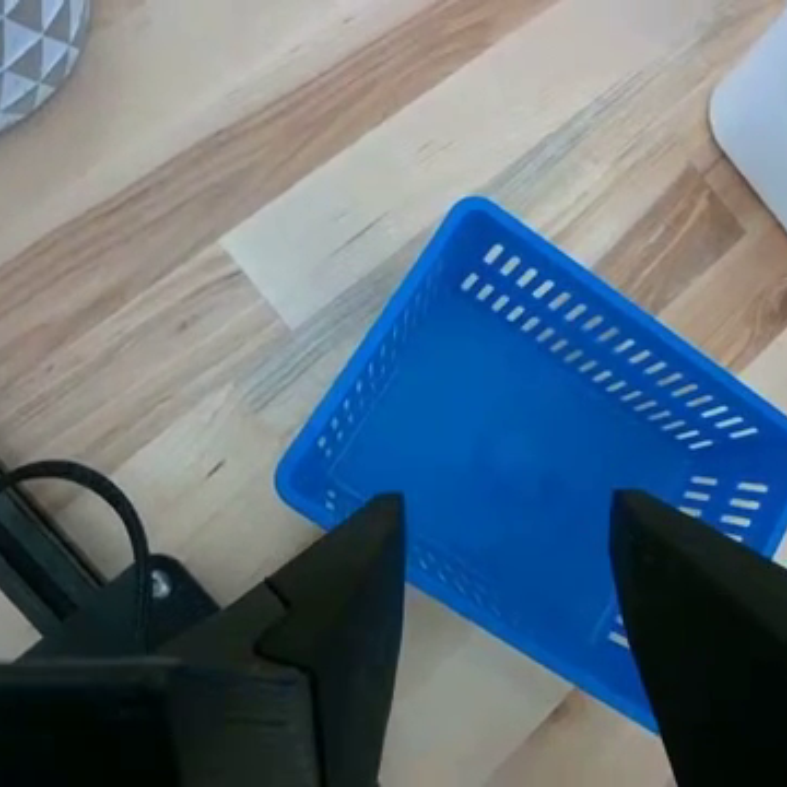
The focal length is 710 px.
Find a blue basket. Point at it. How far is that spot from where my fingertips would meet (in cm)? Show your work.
Where the fingertips would meet: pixel (507, 524), depth: about 11.0 cm
Blue basket: pixel (519, 401), depth: about 28.1 cm
Ahead = object depth - fingertip depth = 28.1 - 11.0 = 17.1 cm
Right of the fingertips: about 2.0 cm
Down from the fingertips: about -1.9 cm
Straight-line distance = sqrt(ahead^2 + right^2 + down^2) = sqrt(17.1^2 + 2.0^2 + (-1.9)^2) = 17.3 cm
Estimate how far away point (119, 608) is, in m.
0.217
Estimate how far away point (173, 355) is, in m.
0.254
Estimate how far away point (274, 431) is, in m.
0.260
